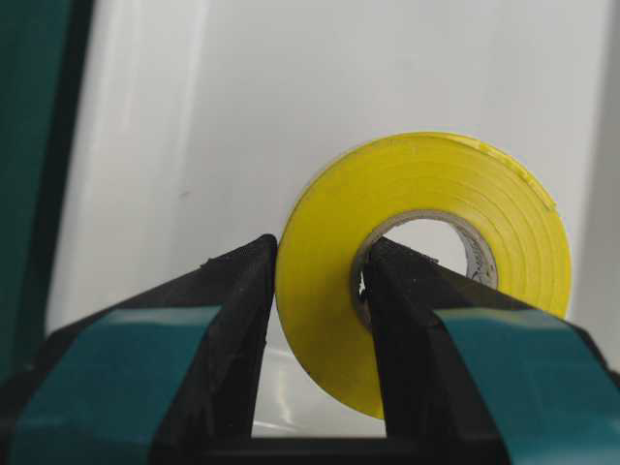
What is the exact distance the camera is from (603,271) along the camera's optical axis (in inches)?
8.96

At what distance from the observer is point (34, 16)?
0.264 metres

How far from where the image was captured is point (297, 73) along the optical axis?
0.806ft

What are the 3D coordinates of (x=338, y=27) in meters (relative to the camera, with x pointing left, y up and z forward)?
(-0.015, 0.080, 0.245)

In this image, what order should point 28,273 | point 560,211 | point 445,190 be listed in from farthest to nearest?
point 28,273, point 560,211, point 445,190

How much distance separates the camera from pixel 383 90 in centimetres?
24.1

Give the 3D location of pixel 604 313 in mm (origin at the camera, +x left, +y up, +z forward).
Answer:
(-112, -31, 227)

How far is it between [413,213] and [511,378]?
0.197 ft

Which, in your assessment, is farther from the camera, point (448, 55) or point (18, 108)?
point (18, 108)

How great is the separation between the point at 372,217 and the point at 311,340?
0.094 feet

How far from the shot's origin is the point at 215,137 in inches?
9.86

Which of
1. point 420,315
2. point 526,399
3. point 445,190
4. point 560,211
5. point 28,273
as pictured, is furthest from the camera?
point 28,273

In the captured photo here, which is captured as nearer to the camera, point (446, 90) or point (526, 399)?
point (526, 399)

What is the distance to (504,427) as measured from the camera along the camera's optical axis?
0.062 meters

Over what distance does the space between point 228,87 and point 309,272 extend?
144 mm

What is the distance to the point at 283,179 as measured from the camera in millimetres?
245

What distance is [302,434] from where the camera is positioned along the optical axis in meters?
0.238

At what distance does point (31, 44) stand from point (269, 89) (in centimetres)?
10.8

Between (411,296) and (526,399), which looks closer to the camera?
(526,399)

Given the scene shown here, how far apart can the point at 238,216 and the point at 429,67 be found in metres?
0.095

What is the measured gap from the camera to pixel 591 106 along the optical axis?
231 mm

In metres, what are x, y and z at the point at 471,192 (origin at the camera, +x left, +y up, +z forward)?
(-0.034, 0.007, 0.122)

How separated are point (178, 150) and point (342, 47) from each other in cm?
7.8
